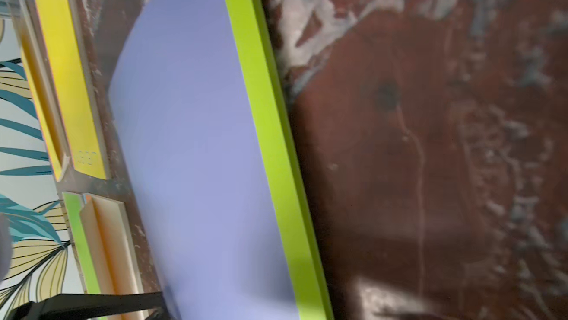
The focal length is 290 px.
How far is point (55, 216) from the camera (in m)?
0.65
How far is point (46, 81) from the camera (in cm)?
39.9
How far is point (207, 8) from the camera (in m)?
0.11
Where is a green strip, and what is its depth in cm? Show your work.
Pixel: (310, 278)
Edge pixels: (274, 206), (306, 199)
Span in the image = sqrt((306 - 274)^2 + (206 - 199)^2) = 33 px
True span ≈ 1.2 cm
Distance = focal length * true span / span in the image = 290 * 1.2 / 33 = 10.5 cm
